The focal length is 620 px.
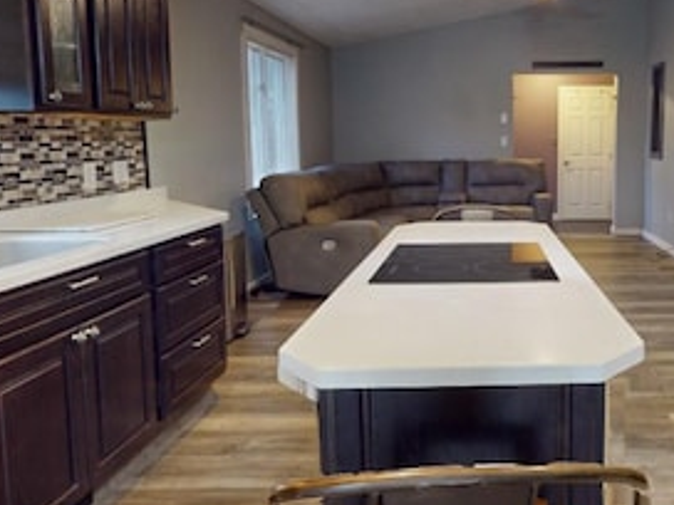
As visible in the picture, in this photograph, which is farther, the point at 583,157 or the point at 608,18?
the point at 583,157

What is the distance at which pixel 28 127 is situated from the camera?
291 centimetres

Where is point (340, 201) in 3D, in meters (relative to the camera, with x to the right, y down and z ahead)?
(0.09, -0.48, 5.76)

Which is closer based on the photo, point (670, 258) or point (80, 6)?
point (80, 6)

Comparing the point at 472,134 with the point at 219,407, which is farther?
the point at 472,134

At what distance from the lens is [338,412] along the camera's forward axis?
125cm

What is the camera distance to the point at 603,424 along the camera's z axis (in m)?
1.13

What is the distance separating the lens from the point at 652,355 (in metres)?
3.24

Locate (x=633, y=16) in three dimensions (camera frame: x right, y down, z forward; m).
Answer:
(3.39, -2.73, 6.32)

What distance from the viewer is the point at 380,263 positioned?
1.90 meters

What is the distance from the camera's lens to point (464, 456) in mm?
1231

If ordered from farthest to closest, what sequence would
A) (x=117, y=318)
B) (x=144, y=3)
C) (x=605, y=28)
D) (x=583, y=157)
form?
(x=583, y=157) → (x=605, y=28) → (x=144, y=3) → (x=117, y=318)

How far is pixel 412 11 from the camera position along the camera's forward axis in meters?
6.05

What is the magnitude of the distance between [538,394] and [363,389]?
337 millimetres

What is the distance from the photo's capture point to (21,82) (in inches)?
96.0

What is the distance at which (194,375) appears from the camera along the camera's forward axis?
302 centimetres

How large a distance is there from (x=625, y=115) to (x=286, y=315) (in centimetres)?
464

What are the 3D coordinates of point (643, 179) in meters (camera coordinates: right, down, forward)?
(3.57, -0.83, 6.56)

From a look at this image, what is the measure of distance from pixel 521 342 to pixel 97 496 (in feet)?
6.34

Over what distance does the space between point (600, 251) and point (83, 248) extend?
5.08 meters

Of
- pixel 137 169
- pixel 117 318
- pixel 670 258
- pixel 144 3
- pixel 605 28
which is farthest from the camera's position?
pixel 605 28

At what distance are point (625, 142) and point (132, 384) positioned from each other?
5977 millimetres

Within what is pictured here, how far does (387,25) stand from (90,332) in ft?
17.2
